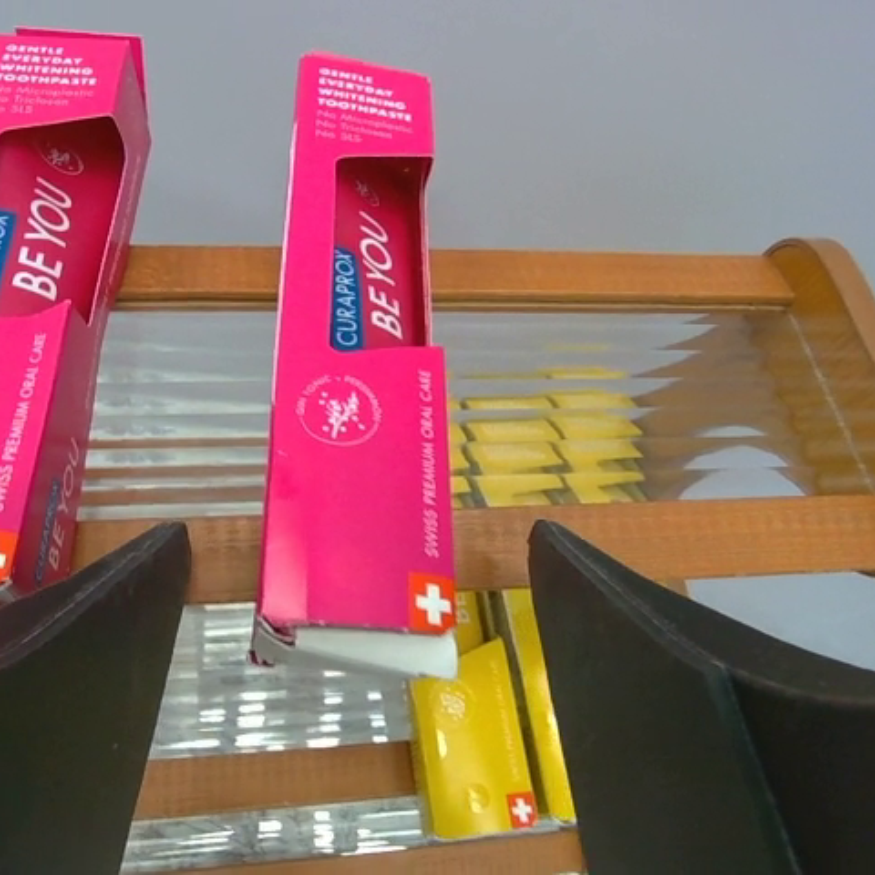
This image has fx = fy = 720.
if the hand moves 1.4 centimeters straight ahead, does it still fall short of the magenta carton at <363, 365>
(yes/no) Yes.
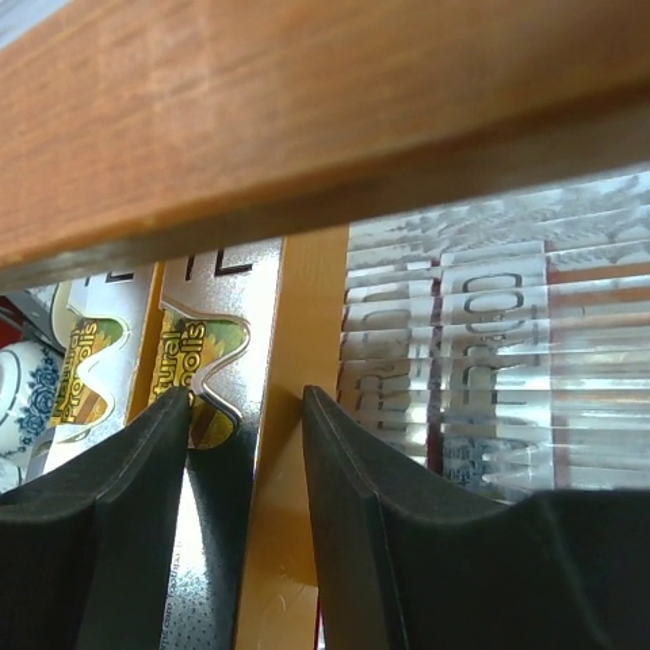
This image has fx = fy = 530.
if the hand moves 2 centimeters straight ahead, does it still fall short of the silver-and-gold toothpaste carton at <222, 345>
(yes/no) No.
